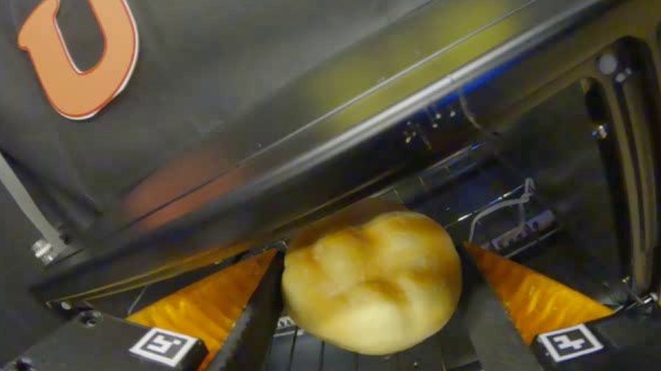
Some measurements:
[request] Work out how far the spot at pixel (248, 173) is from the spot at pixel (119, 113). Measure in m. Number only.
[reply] 0.578
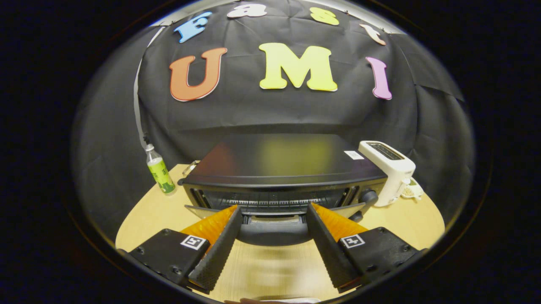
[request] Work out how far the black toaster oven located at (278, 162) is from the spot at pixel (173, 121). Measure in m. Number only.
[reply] 0.611
